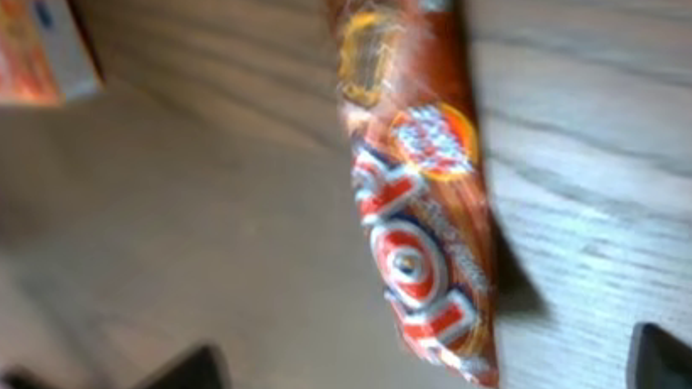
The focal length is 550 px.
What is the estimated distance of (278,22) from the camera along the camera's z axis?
20.3cm

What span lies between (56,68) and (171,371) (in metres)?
0.23

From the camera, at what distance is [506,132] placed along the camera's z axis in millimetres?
170

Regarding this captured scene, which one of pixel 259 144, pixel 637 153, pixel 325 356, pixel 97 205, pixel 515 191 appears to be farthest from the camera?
pixel 97 205

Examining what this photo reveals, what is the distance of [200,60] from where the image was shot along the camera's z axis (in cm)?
23.8

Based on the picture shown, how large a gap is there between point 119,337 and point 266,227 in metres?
0.24

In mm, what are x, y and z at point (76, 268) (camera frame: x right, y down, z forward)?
(-193, 53, 426)

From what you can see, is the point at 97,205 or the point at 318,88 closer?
the point at 318,88

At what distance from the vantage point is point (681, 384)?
70 millimetres

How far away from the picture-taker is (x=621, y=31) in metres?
0.14

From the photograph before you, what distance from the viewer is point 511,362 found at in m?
0.22

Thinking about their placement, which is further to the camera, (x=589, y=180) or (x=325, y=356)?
(x=325, y=356)

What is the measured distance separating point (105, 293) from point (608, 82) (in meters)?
0.38

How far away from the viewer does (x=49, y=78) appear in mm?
267

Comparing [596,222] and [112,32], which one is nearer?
[596,222]

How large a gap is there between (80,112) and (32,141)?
71mm

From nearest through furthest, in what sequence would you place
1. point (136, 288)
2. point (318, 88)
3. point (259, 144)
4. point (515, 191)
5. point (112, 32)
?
point (515, 191) → point (318, 88) → point (259, 144) → point (112, 32) → point (136, 288)

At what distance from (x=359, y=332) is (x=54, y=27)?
19.9 centimetres

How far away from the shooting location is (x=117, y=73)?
0.28 m

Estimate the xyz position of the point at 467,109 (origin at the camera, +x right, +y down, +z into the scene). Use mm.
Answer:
(39, -27, 170)

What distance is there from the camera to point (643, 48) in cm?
13.5

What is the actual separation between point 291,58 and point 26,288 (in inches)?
16.46

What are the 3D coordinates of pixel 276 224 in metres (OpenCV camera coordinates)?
(-0.031, 0.014, 0.264)
